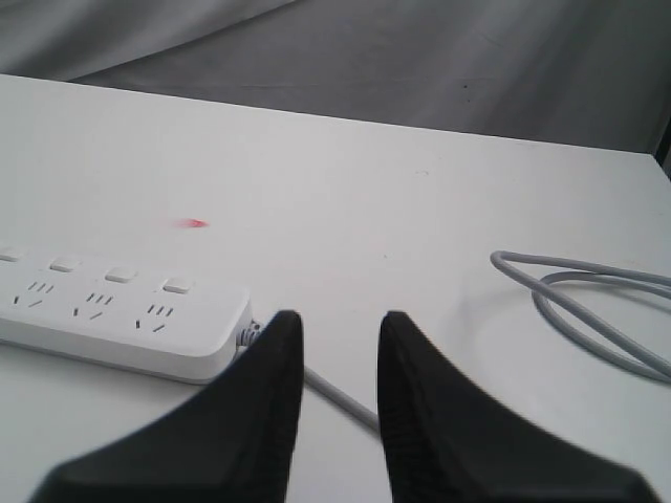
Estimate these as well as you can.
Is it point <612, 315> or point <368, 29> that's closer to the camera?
point <612, 315>

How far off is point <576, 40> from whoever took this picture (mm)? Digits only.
1091

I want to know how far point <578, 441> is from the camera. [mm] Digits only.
303

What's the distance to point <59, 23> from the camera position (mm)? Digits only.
1199

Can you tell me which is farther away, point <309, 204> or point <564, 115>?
point <564, 115>

